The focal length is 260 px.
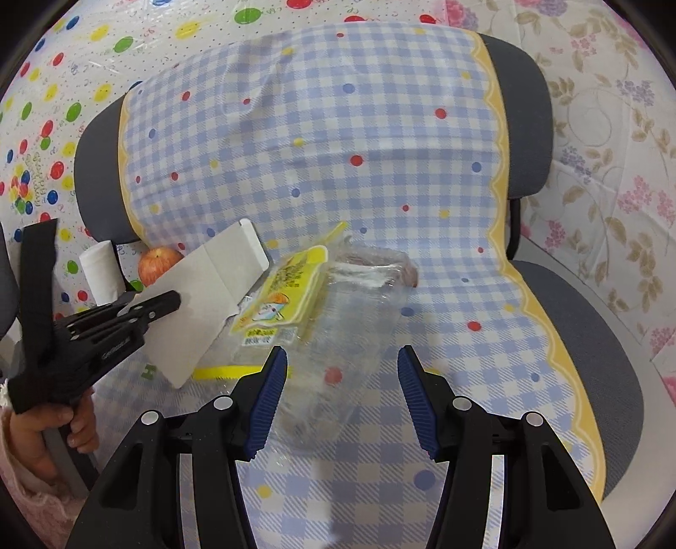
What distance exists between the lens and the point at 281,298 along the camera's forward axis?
0.22m

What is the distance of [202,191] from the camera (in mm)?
290

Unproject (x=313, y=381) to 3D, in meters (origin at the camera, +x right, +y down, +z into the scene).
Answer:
(-0.020, 0.070, 0.185)

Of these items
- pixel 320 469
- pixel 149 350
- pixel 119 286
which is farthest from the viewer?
pixel 119 286

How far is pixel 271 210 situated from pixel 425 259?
0.22 metres

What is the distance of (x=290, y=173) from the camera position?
0.987 ft

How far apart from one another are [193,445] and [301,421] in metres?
0.12

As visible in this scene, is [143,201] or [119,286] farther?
[119,286]

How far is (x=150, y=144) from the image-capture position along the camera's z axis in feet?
0.84

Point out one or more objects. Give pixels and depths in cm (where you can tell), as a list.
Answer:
- clear plastic wrapper (338, 304)
- grey chair (592, 338)
- blue checked cloth (338, 148): 28.4 cm

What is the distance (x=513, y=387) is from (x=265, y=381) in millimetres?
202

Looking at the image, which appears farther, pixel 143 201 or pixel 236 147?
pixel 143 201

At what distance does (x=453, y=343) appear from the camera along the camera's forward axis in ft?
0.74

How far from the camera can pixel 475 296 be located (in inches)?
10.73

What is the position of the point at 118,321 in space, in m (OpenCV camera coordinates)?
(-0.161, 0.024, 0.135)

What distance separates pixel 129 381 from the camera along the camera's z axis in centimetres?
20.6

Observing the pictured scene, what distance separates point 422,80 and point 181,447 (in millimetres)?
391

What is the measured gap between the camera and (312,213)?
1.099ft
